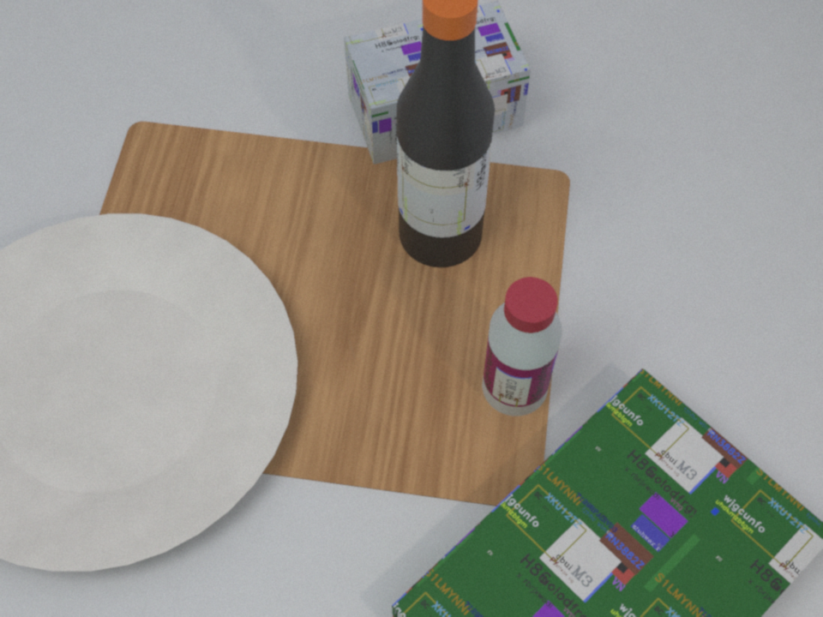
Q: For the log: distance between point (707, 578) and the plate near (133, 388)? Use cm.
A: 38.0 centimetres
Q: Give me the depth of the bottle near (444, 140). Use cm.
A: 65.7 centimetres
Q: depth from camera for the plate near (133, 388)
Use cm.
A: 73.2 centimetres
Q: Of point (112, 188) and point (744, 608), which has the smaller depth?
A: point (744, 608)
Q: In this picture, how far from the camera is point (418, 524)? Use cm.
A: 69.3 centimetres
